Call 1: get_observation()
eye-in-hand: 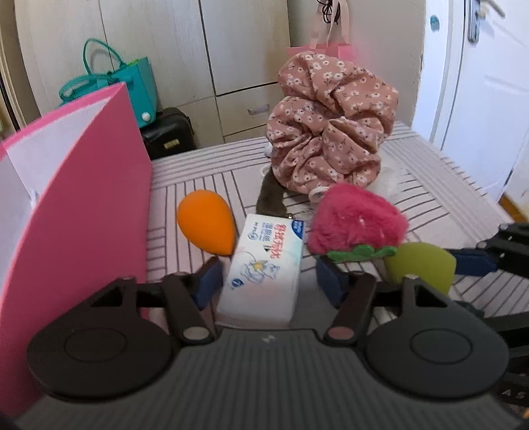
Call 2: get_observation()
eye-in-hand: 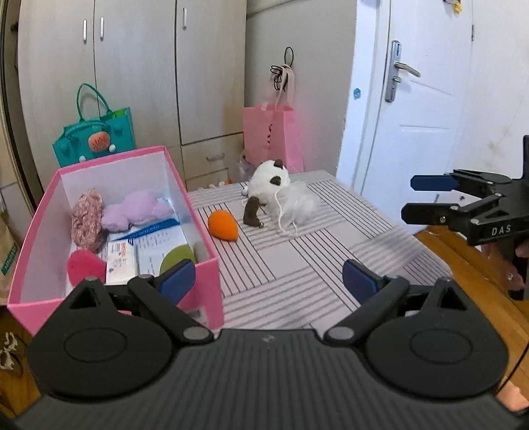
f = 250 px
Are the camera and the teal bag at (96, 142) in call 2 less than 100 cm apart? yes
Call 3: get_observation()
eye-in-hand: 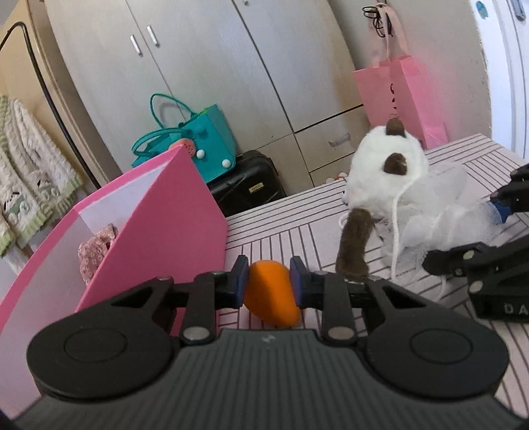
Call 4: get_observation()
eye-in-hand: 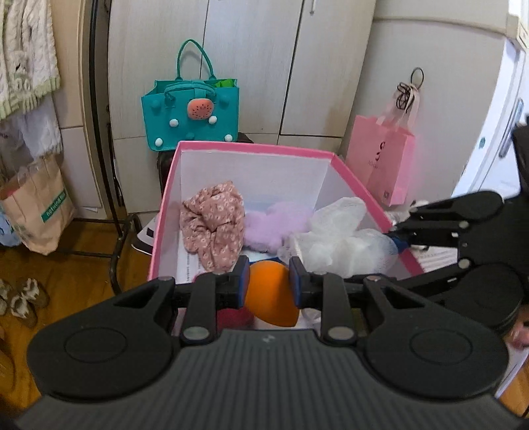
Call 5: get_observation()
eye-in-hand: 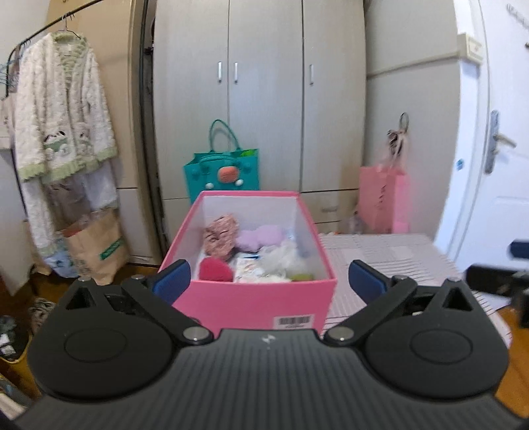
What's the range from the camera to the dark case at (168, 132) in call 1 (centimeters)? The camera is 70.1 cm from the dark case at (168, 132) in call 1.
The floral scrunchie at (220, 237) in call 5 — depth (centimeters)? Approximately 44.7 cm.
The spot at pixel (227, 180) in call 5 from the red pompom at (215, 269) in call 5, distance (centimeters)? It comes to 61.2 cm.
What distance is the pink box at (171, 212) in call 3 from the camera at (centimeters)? 17.2 cm from the camera.
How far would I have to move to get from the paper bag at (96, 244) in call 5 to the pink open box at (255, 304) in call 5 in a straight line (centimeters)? 108.9 cm or so.
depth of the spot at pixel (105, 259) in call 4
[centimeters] It's roughly 95.3 cm from the lens.
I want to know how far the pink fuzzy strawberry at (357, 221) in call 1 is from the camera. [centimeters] I'd estimate 13.6 cm.
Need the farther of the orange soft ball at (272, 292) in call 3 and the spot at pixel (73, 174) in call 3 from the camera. The spot at pixel (73, 174) in call 3 is the farther one.
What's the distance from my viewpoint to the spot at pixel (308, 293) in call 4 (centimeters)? Somewhere near 10.5 cm.
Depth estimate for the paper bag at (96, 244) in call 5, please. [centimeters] 97.7 cm or so.
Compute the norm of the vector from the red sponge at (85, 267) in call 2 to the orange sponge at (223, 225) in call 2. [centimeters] Around 20.7 cm.
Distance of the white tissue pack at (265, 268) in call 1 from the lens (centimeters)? Around 14.4 cm.
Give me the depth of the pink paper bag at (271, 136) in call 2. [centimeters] 93.0 cm.
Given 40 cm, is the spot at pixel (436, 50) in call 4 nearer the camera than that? no
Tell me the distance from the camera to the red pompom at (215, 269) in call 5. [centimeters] It's about 38.6 cm away.
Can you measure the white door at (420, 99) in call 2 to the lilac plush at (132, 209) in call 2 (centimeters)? They're about 102.7 cm apart.
